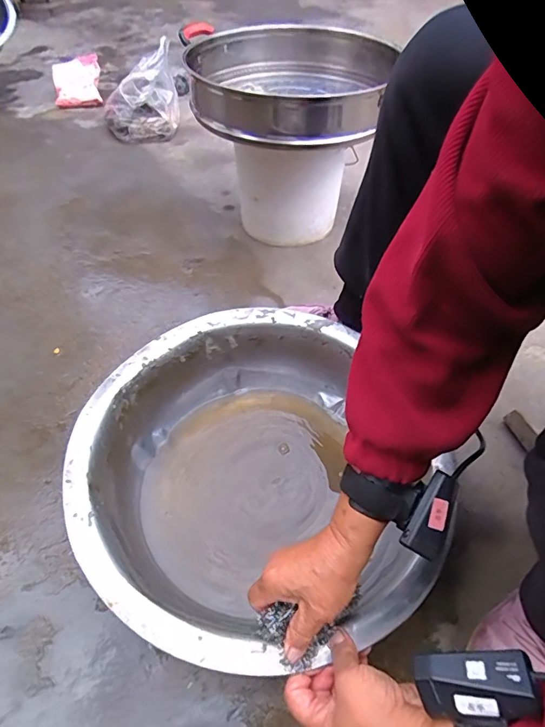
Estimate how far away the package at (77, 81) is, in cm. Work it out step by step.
Endpoints: (77, 57), (77, 108)
Actual size ≈ 18.2 cm
Apparent size = 108 − 57 = 51 px
Focal length ≈ 430 px
Depth = focal length × actual size / apparent size = 430 × 18.2 / 51 = 153.5 cm
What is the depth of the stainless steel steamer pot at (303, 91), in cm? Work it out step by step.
Endpoints: (182, 53), (400, 53)
Actual size ≈ 41.9 cm
Apparent size = 400 − 182 = 218 px
Depth = focal length × actual size / apparent size = 430 × 41.9 / 218 = 82.6 cm
